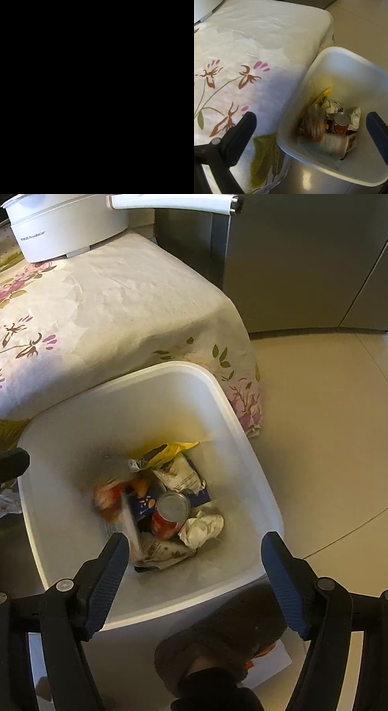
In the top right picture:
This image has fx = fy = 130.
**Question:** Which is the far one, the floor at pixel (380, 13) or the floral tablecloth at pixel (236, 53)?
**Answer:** The floor is further.

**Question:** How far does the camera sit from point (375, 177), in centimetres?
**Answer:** Point (375, 177) sits about 15.6 cm away.

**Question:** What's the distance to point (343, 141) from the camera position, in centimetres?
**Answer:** The depth is 37.6 cm.

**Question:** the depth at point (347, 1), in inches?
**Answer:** 30.0 in from the camera.

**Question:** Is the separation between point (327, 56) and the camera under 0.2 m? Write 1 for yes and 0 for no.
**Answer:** 0

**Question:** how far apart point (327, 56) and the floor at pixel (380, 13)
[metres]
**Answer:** I'd say 0.984 m.

